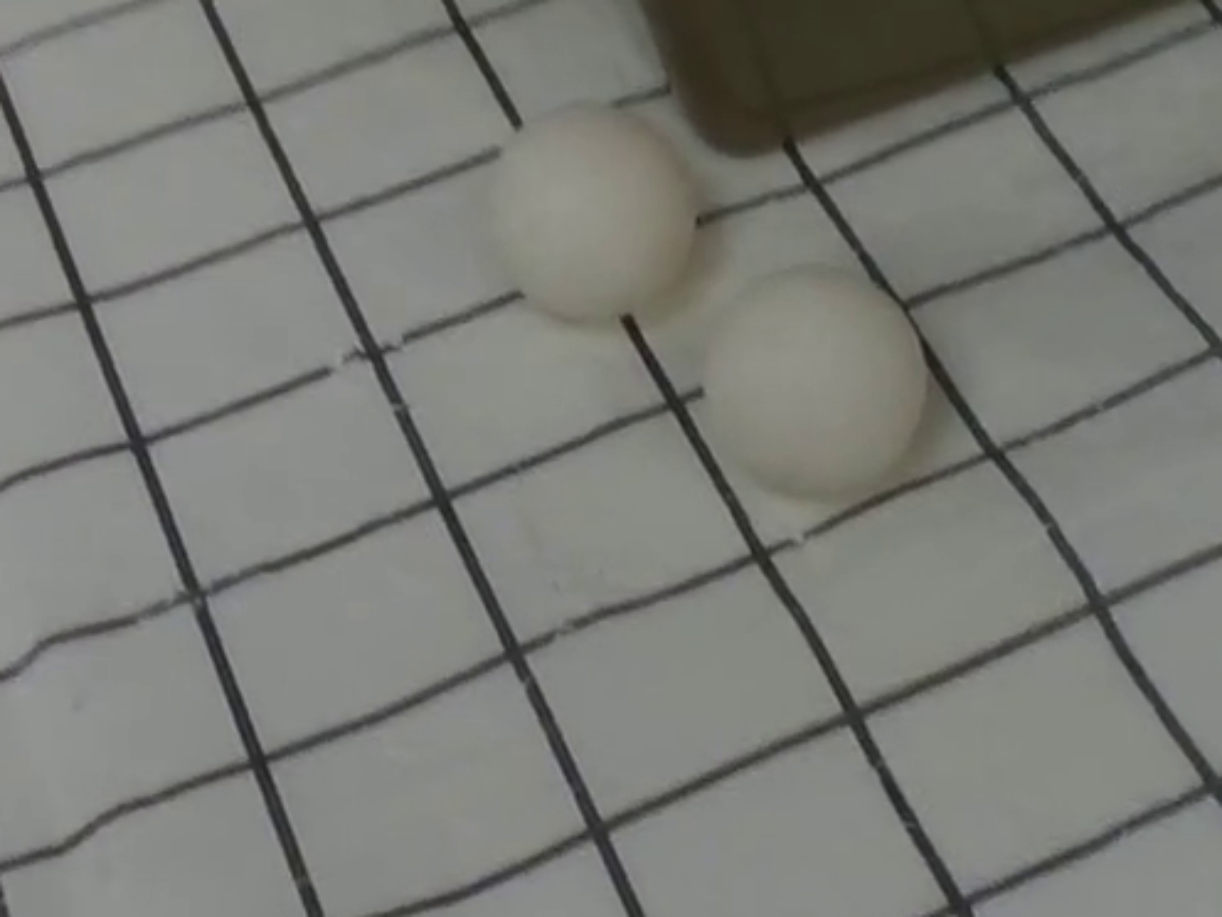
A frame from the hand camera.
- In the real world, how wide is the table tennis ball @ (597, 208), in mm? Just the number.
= 39
